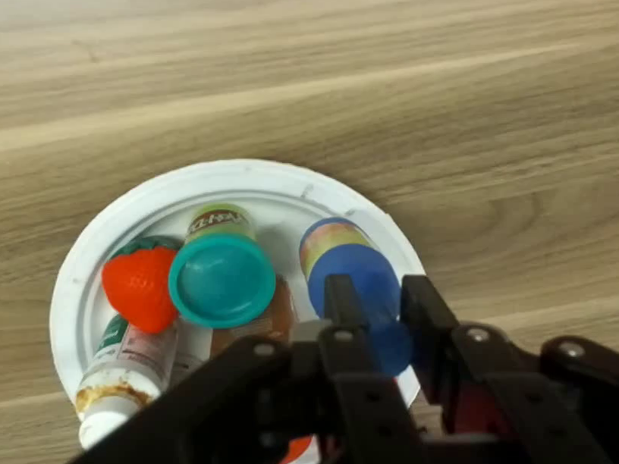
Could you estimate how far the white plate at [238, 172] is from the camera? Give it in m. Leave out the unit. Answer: 0.280
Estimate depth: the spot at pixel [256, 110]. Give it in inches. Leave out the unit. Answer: 11.4
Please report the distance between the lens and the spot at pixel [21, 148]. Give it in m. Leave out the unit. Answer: 0.284
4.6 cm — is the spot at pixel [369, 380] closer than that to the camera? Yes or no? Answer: No.
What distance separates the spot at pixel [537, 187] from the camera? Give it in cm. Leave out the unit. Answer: 32.1
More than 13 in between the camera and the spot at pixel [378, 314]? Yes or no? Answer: No.
